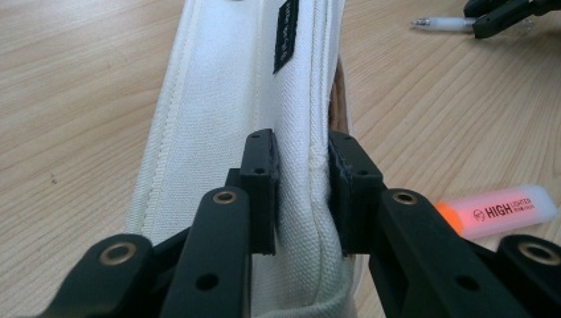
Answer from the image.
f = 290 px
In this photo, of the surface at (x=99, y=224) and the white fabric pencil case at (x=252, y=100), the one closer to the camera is the surface at (x=99, y=224).
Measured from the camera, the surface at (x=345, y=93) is 21 centimeters away.
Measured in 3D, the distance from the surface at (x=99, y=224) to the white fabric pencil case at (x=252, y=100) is 11 centimeters.
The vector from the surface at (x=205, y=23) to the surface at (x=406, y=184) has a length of 18 centimeters.
